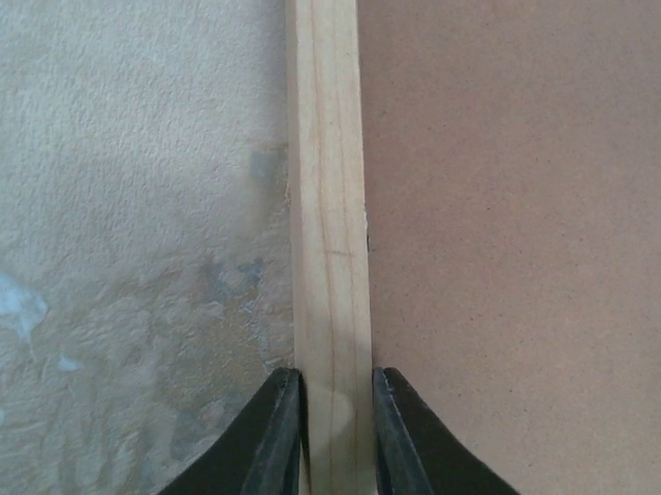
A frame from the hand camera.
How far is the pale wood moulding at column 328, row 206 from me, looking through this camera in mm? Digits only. 91
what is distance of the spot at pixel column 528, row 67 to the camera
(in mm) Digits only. 122
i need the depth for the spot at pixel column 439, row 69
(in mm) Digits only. 113
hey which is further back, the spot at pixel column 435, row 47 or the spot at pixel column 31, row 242 spot at pixel column 435, row 47
